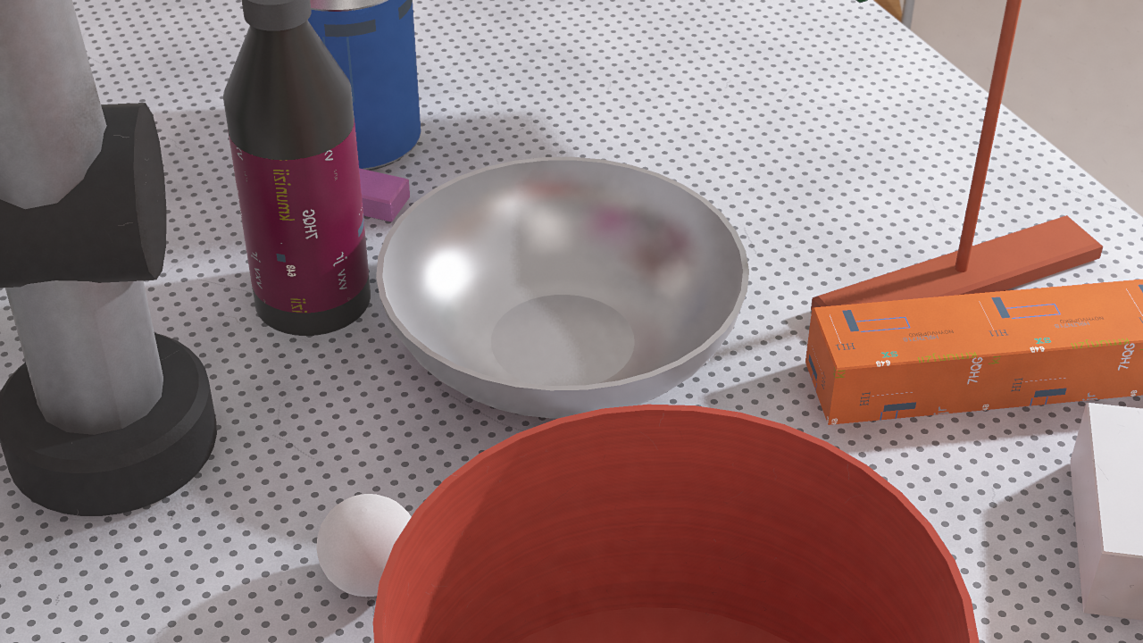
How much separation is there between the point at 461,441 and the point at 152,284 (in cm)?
20.1

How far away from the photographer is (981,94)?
1.011m

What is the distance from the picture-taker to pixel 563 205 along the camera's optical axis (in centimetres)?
87.5

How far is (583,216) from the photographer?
0.874m

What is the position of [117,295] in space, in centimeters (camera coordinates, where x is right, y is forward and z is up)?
(-18.9, 70.1, 1.1)

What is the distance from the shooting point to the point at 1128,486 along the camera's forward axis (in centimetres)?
71.1

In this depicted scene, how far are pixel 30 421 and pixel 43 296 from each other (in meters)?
0.082

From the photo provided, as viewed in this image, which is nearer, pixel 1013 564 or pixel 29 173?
pixel 29 173

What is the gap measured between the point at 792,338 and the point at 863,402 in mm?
68

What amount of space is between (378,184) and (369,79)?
0.056 m

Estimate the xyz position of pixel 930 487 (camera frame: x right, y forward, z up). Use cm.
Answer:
(16.3, 76.4, -7.5)

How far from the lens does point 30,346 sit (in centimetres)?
71.2

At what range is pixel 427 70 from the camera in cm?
102.8

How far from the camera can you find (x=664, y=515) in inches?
26.39

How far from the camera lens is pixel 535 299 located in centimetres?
85.7

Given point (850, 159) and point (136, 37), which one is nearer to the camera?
point (850, 159)

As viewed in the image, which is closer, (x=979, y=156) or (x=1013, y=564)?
(x=1013, y=564)
